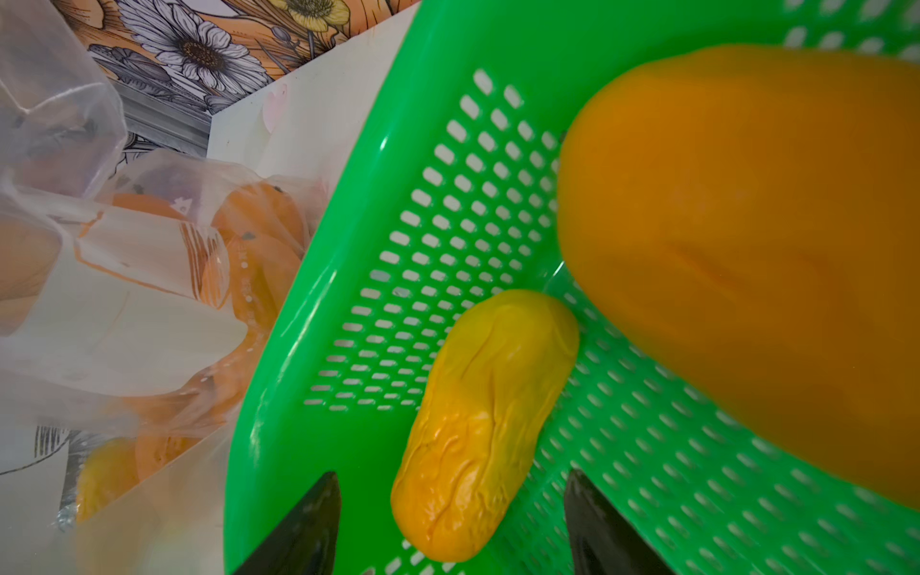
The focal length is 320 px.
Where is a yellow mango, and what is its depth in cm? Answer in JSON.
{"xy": [506, 358], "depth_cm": 12.0}
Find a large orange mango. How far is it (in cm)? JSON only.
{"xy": [739, 176], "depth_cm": 6.6}
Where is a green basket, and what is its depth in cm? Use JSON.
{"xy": [439, 226], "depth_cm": 11.8}
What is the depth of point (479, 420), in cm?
12.2
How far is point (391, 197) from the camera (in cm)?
10.6
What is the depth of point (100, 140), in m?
0.139
